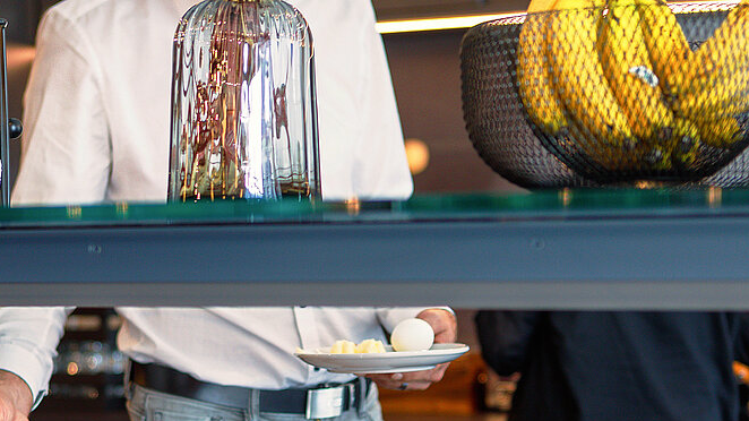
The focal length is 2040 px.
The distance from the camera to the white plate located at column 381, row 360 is 85 inches.
